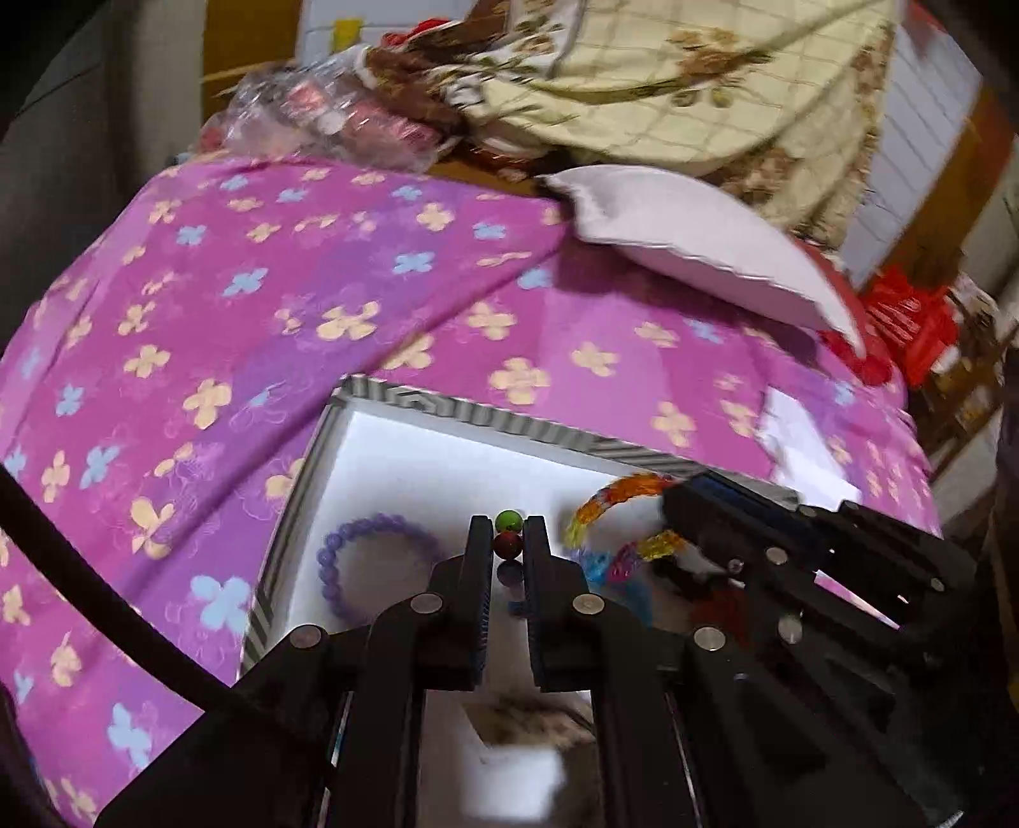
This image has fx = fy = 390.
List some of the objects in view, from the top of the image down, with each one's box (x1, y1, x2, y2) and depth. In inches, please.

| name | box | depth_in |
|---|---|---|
| white pillow | [543, 165, 866, 357] | 11.8 |
| white box | [242, 375, 704, 671] | 8.9 |
| white paper | [758, 387, 861, 511] | 11.5 |

